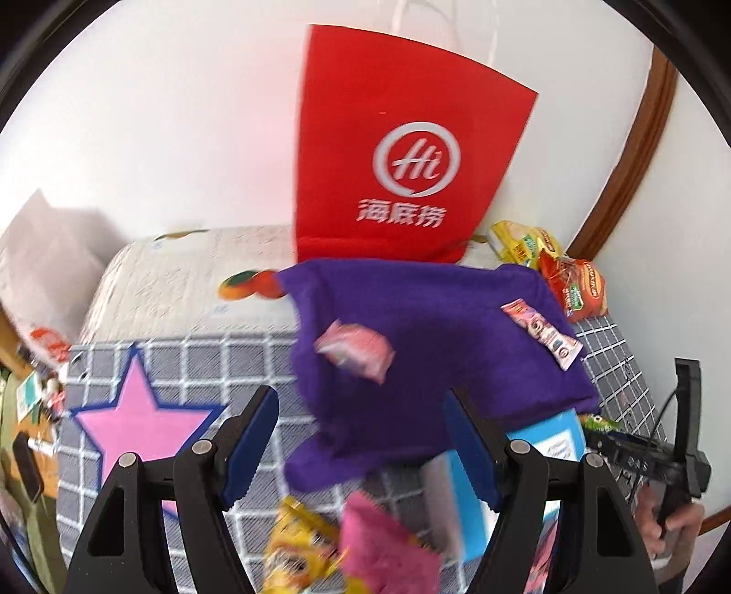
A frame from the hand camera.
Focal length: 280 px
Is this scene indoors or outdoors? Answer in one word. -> Indoors
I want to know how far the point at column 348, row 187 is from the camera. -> I'd say 25.0 centimetres.
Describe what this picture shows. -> Two black gripper fingers reach toward a crumpled purple cloth with wrapped snacks on and around it, and a large paper shopping bag stands behind.
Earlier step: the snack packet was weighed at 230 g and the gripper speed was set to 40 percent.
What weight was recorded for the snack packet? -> The snack packet was recorded at 230 g.
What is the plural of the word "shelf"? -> The plural of "shelf" is "shelves".
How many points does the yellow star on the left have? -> The star is pink, with five points.
